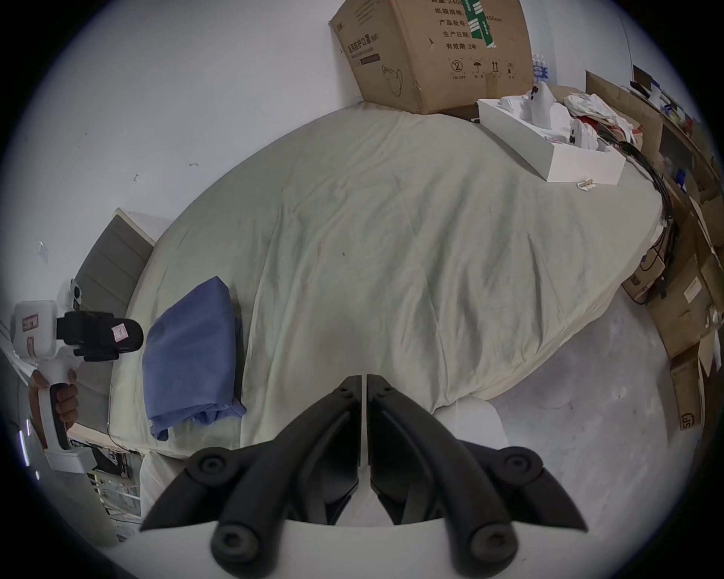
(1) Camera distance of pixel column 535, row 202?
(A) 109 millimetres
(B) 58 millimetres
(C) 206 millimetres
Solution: C
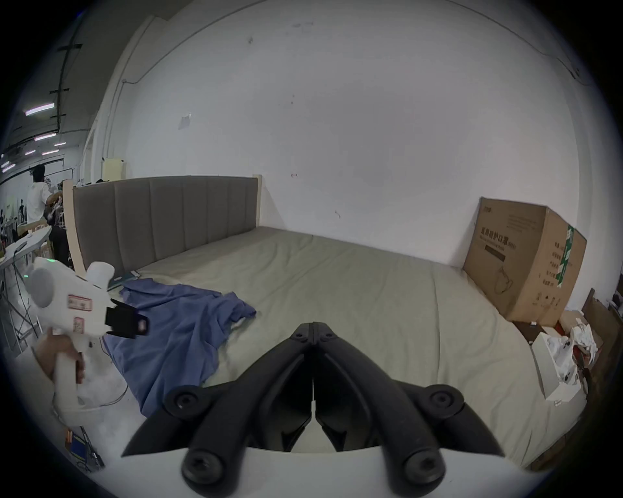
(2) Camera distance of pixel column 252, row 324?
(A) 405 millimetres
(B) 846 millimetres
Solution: A
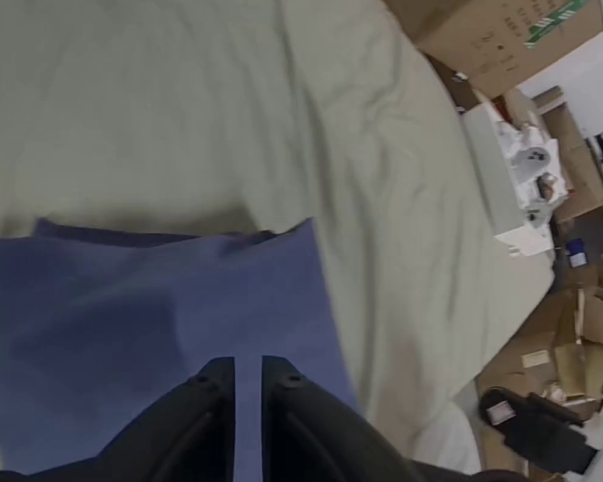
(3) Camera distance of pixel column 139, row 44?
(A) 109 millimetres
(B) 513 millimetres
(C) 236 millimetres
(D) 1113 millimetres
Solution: C
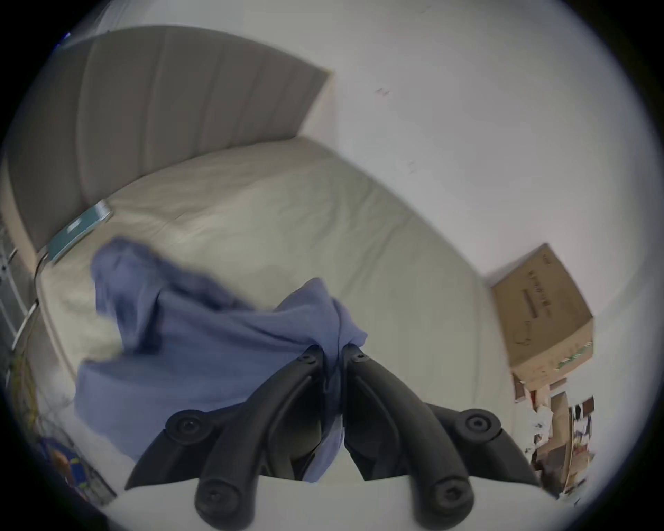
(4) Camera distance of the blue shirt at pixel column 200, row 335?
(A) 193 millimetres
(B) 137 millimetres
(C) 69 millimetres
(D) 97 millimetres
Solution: A
